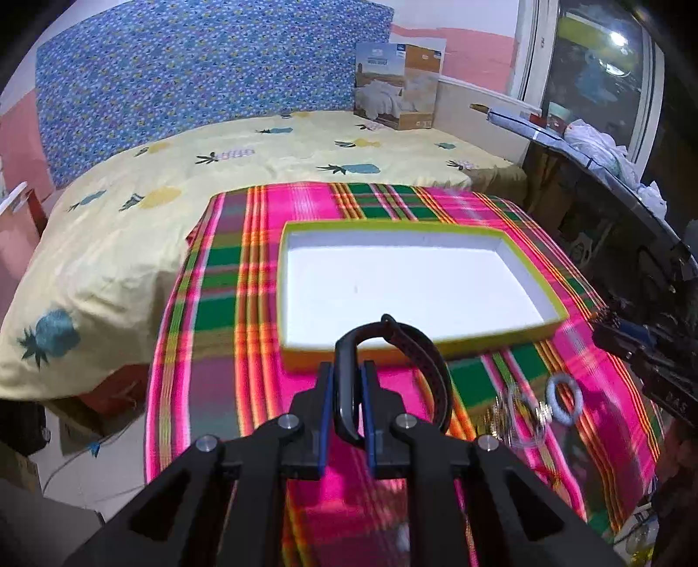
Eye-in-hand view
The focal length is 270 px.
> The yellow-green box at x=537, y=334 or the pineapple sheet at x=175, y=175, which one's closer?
the yellow-green box
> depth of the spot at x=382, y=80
1.072 m
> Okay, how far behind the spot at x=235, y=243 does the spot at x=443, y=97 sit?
0.857 m
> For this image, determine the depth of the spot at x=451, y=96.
1.094 m
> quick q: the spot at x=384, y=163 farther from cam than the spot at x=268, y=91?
no
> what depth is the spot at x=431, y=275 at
0.272 m
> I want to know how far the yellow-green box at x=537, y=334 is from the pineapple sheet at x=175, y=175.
0.873 m
